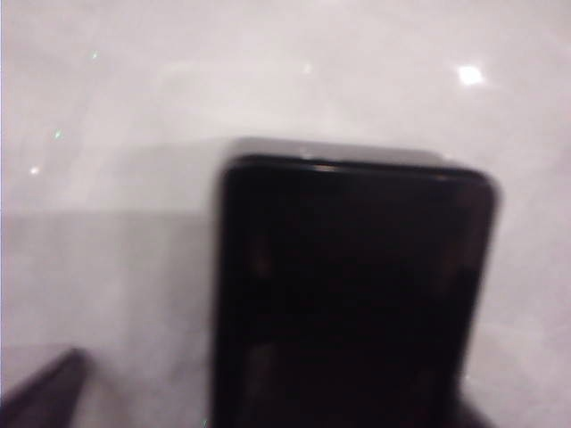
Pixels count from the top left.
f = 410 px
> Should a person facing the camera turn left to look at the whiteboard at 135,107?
no
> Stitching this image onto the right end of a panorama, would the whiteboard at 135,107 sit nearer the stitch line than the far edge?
yes
